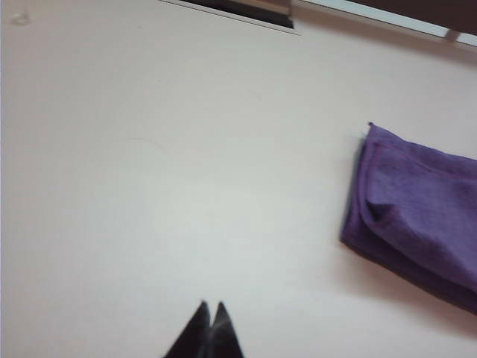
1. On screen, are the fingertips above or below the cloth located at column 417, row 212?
below
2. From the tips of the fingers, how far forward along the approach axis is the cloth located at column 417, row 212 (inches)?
6in
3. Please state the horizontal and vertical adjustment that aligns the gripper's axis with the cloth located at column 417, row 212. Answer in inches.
right: 6in; down: 3in
